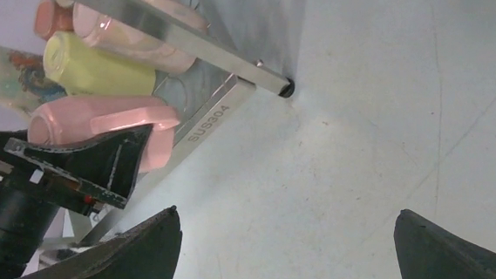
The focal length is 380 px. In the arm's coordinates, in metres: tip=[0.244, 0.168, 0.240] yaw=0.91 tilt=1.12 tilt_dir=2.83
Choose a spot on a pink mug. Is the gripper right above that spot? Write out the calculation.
Pink mug: pixel (73, 118)
Going straight down, the gripper lands at: (436, 216)
Gap right in the image ≈ -0.247 m
Gap up in the image ≈ 0.085 m
Image right, in the arm's axes = (cos(yaw), sin(yaw)) = (cos(0.91), sin(0.91)) = (0.614, 0.790)
Image up, in the arm's axes = (-sin(yaw), cos(yaw)) = (-0.790, 0.614)
Move = gap right * image right + gap up * image up = -0.247 * (0.614, 0.790) + 0.085 * (-0.790, 0.614) = (-0.219, -0.143) m
Target = tip + move = (0.244, 0.168) + (-0.219, -0.143) = (0.025, 0.025) m
Distance to move = sqrt((-0.219)^2 + (-0.143)^2) = 0.262 m
Lined up (within 0.02 m)? 0.262 >= 0.02, so no
